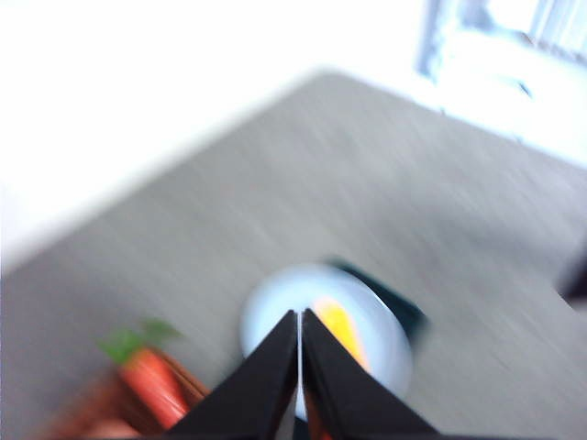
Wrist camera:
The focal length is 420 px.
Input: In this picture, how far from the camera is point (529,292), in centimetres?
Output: 63.7 cm
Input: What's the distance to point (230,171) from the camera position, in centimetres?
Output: 82.6 cm
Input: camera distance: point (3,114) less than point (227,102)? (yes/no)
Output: yes
